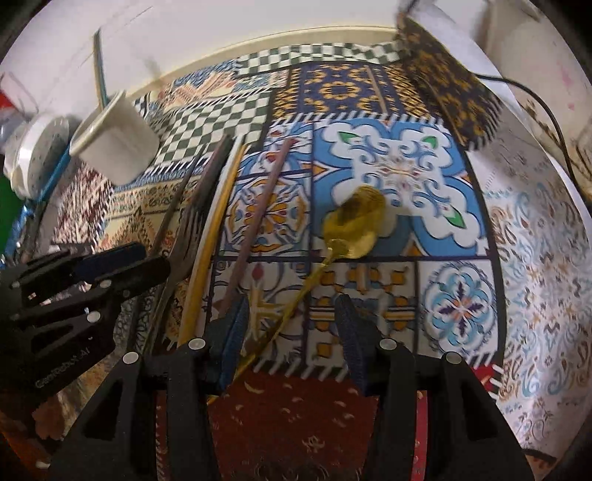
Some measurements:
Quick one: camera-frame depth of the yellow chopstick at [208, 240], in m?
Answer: 0.157m
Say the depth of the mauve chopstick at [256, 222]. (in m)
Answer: 0.156m
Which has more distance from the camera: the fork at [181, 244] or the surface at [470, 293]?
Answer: the fork at [181, 244]
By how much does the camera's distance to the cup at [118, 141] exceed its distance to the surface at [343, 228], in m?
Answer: 0.033m
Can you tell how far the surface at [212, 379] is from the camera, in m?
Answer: 0.063m
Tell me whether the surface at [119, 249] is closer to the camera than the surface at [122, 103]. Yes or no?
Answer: yes
